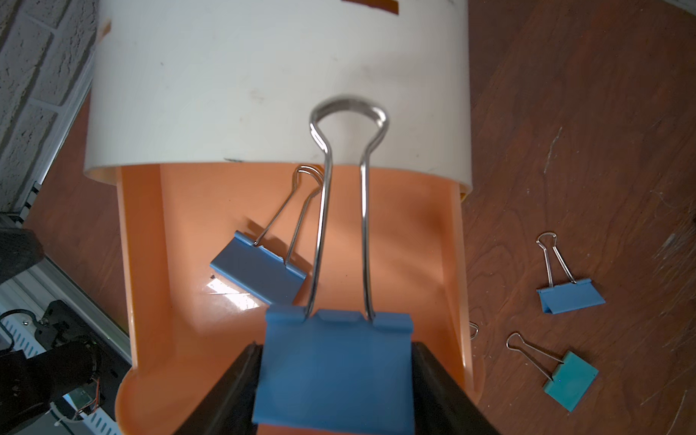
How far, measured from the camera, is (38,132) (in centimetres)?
41.8

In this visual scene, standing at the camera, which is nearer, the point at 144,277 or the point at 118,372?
the point at 144,277

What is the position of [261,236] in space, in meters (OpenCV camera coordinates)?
(-0.054, 0.011, 0.155)

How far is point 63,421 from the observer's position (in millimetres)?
364

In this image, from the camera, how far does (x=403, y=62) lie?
0.095 metres

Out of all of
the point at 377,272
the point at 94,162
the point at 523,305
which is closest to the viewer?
the point at 94,162

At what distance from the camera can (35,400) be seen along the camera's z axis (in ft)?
1.001

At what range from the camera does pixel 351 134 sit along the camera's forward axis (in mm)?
87

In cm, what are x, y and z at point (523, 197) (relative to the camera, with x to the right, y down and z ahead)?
(20.3, -2.2, 30.5)

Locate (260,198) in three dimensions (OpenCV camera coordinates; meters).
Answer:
(-0.055, -0.011, 0.157)

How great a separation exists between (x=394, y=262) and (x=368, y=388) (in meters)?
0.079

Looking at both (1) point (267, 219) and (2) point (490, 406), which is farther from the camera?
(2) point (490, 406)

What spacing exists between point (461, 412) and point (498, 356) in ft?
1.001

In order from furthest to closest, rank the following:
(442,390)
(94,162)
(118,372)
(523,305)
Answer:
(118,372), (523,305), (94,162), (442,390)

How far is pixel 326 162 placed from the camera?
3.31 inches

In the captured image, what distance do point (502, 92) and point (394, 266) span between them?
10.80 inches

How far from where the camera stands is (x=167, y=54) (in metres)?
0.087

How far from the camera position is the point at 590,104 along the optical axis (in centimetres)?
29.6

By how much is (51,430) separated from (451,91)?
647 mm

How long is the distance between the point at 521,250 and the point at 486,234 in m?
0.042

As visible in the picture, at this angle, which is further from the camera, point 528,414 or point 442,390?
point 528,414

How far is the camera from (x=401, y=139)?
93mm

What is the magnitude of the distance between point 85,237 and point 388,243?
48.8cm
